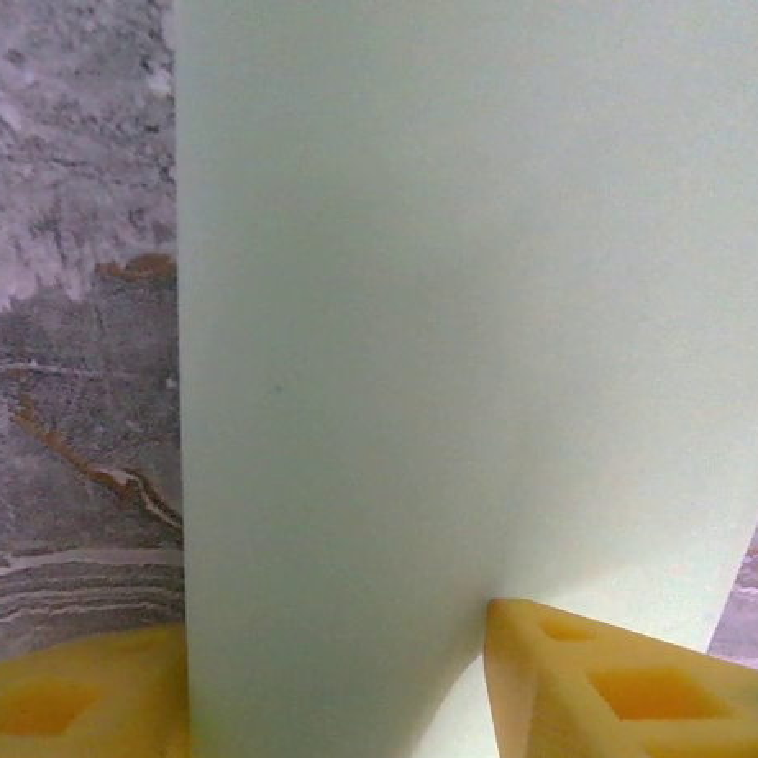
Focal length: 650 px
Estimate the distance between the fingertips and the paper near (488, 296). 2.1 inches
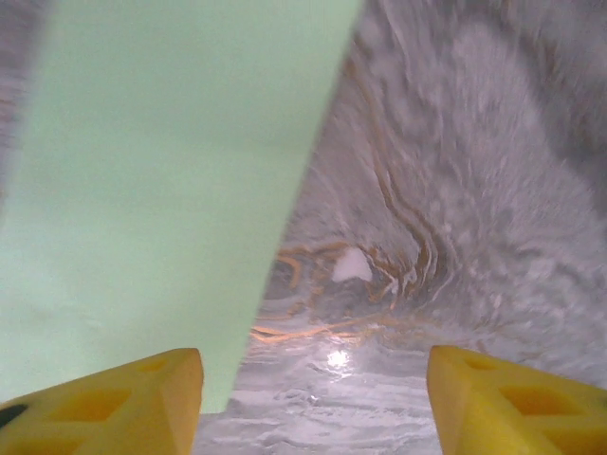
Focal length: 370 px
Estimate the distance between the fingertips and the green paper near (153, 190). 3.7 inches
